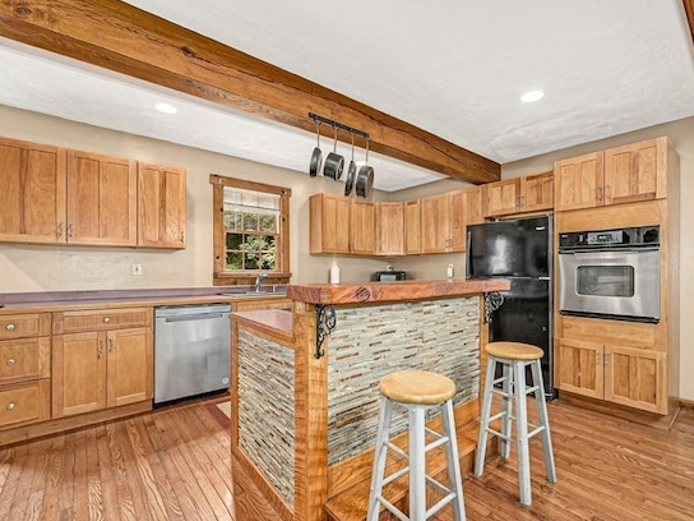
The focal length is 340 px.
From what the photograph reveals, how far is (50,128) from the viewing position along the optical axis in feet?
10.3

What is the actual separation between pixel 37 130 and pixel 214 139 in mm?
1421

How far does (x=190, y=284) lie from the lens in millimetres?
3897

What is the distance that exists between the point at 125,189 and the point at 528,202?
4.05 metres

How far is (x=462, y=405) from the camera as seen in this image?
2.31 m

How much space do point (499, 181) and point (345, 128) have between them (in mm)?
2277

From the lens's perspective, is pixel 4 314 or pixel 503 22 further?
pixel 4 314

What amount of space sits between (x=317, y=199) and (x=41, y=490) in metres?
3.66

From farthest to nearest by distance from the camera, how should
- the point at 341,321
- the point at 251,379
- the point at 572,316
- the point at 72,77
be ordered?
the point at 572,316, the point at 72,77, the point at 251,379, the point at 341,321

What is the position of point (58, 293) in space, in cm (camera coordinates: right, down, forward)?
(-257, 29, 319)

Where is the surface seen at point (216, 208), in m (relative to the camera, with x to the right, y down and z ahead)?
(-1.50, -0.60, 4.05)

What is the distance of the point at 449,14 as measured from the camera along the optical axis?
1.75 metres

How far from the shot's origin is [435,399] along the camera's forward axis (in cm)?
135

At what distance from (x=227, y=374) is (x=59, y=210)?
2039mm

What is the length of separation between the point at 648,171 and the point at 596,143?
903 mm

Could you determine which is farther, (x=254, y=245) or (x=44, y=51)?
(x=254, y=245)

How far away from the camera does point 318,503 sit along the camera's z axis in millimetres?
1554

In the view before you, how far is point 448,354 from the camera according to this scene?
2.20 m

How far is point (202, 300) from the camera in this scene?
3331mm

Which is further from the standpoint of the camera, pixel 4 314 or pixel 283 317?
pixel 4 314

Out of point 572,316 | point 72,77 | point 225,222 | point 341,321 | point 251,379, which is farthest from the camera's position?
point 225,222

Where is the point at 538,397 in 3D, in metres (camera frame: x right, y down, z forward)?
(1.16, 0.82, 2.01)

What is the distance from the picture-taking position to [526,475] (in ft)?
5.99
